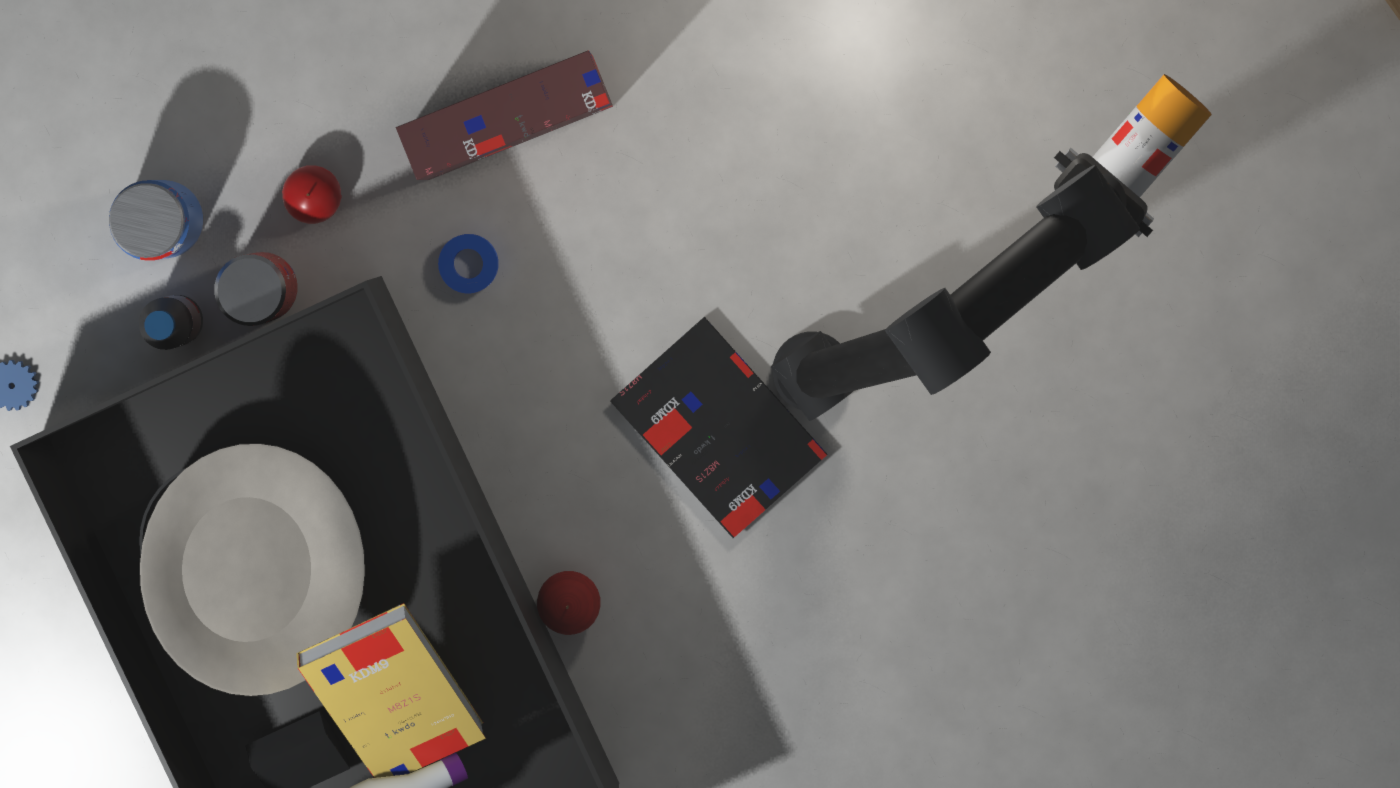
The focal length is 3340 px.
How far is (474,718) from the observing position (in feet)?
11.309

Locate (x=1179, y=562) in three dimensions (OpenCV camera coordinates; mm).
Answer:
(513, 180, 3572)

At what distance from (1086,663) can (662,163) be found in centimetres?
70.2

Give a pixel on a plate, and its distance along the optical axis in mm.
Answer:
(250, 567), 3430 mm

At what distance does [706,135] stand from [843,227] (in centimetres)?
17.5

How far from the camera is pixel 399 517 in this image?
356.5cm

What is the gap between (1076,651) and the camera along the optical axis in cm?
357.8

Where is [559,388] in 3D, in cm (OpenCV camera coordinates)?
(-15.0, -0.6, 355.9)

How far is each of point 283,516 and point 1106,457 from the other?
0.874 metres

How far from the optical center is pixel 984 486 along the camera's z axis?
3.567 metres

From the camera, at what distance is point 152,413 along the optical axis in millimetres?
3557

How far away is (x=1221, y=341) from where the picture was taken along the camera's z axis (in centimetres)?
355.7

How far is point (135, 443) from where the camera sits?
11.677 feet

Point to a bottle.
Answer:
(170, 322)

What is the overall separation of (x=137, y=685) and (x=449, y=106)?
67.8cm

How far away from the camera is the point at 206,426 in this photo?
140.09 inches
